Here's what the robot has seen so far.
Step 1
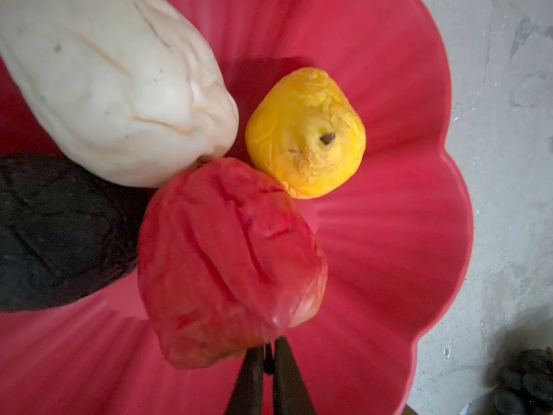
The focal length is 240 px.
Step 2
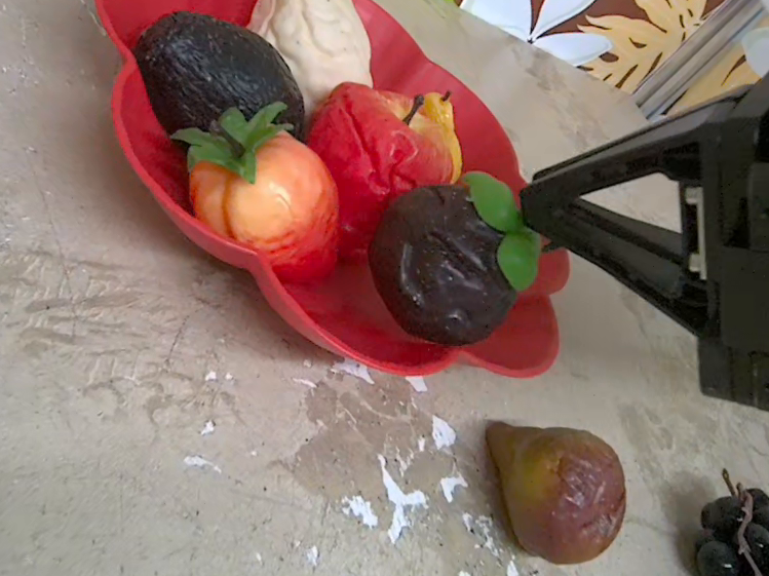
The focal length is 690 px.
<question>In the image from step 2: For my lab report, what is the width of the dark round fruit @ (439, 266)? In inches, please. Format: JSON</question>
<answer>{"result_in": 1.9}</answer>
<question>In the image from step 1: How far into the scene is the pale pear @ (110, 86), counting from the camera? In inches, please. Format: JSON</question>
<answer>{"result_in": 2.7}</answer>
